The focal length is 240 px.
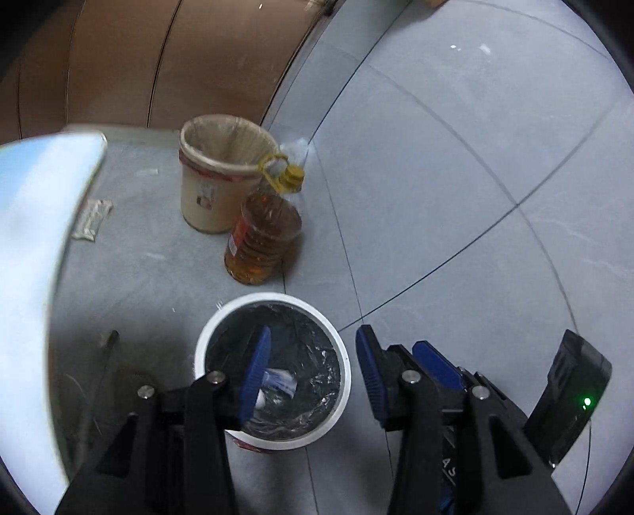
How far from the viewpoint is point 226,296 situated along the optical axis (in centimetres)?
62.7

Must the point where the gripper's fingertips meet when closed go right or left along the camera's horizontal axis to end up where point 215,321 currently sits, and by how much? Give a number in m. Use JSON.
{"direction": "left", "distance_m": 0.139}

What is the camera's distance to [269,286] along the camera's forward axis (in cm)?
71.6

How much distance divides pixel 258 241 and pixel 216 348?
10.45 inches

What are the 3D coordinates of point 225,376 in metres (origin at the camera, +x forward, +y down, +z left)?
(0.077, 0.040, 0.032)

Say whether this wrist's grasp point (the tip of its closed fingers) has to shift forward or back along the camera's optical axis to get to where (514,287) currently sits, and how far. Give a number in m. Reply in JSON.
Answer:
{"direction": "forward", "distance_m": 0.057}

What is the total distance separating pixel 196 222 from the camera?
652 mm

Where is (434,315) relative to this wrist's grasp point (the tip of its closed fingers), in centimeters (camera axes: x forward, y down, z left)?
(14.8, 2.7, -15.4)

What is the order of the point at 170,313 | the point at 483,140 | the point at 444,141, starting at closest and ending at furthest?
1. the point at 483,140
2. the point at 444,141
3. the point at 170,313

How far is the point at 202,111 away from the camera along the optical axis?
0.70 metres

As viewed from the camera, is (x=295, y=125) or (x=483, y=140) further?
(x=295, y=125)

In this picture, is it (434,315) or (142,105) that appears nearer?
(434,315)

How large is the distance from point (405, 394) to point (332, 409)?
32.3 centimetres

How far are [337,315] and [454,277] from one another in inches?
10.23

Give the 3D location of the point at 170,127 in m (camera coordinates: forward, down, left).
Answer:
(0.712, -0.541, 0.556)

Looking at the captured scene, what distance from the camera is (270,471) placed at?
42.2cm

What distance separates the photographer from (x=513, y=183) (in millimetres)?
192

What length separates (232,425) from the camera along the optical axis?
0.215 ft

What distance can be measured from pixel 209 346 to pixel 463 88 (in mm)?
542

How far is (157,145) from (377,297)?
1.00 meters

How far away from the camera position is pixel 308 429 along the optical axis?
31.2 centimetres

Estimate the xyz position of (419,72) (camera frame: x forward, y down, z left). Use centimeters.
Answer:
(31.7, -36.7, -19.9)

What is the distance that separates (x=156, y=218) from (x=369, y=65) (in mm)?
754

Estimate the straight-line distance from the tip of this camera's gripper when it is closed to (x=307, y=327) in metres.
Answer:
0.30

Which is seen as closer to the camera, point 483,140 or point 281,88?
point 483,140

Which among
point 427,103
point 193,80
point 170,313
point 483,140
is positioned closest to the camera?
point 483,140

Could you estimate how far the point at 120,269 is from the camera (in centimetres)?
50.1
